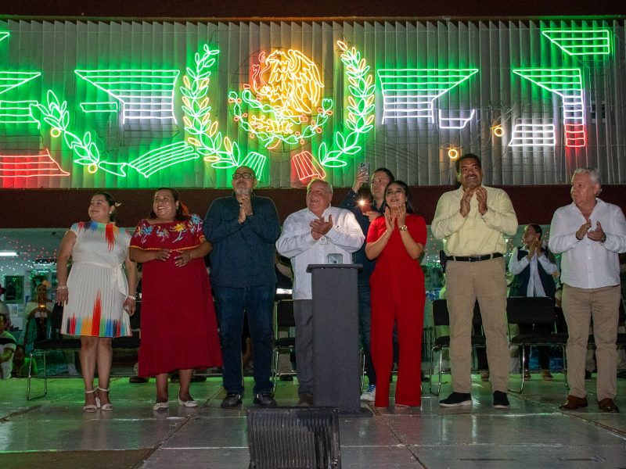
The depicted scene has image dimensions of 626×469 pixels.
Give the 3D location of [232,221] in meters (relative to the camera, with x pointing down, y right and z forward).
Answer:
(-0.10, -0.61, 5.70)

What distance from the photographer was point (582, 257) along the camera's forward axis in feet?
18.5

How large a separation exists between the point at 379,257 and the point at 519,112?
17.1 ft

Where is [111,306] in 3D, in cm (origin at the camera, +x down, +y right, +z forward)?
(56, -159, 595)

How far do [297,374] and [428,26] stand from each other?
6.04 metres

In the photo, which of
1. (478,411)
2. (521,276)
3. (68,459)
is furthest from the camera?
(521,276)

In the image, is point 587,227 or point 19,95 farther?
point 19,95

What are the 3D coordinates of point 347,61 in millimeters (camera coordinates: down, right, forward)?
(-2313, 465, 10078)

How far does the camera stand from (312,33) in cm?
1017

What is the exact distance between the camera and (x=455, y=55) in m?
10.1

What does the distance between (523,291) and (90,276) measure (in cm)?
528

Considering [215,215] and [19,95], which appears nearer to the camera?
[215,215]

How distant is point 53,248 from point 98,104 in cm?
335

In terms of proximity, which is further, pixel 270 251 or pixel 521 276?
pixel 521 276

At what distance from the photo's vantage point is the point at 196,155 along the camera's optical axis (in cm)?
991

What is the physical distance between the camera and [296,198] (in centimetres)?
971

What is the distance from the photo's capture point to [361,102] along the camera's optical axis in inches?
394

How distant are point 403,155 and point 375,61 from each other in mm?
1334

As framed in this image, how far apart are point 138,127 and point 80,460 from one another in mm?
6849

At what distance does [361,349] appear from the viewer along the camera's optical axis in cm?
747

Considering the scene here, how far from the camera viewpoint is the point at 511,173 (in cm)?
1007

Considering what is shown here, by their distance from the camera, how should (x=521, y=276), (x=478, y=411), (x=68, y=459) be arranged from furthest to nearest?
(x=521, y=276), (x=478, y=411), (x=68, y=459)

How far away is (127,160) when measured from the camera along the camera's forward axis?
990cm
